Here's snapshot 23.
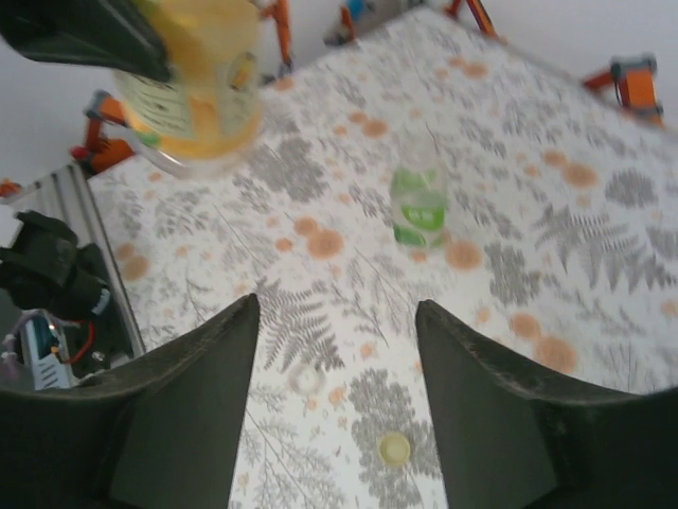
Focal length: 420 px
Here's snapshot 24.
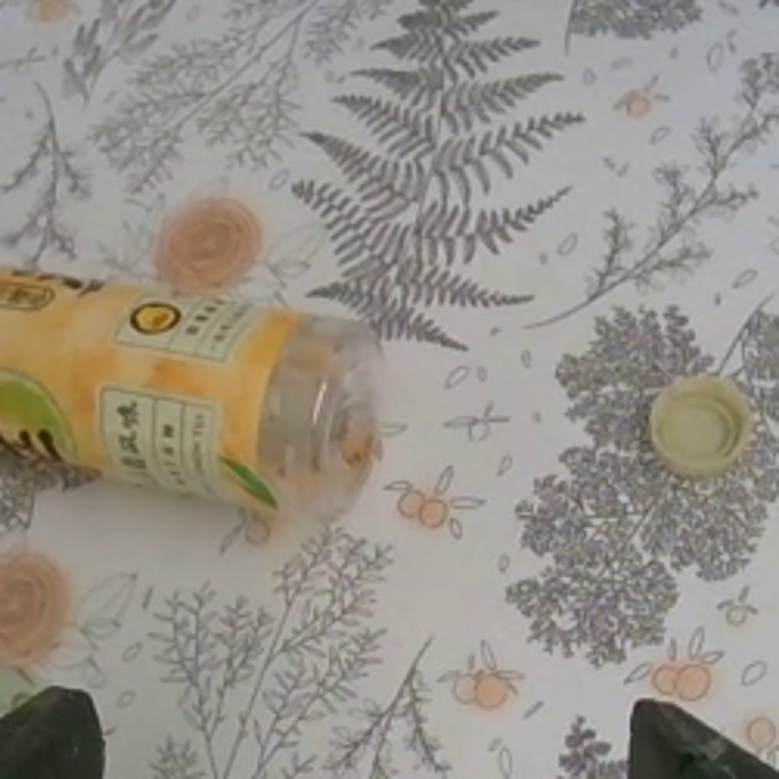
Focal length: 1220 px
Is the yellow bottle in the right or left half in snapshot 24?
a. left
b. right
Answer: a
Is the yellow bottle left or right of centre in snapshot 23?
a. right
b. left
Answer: b
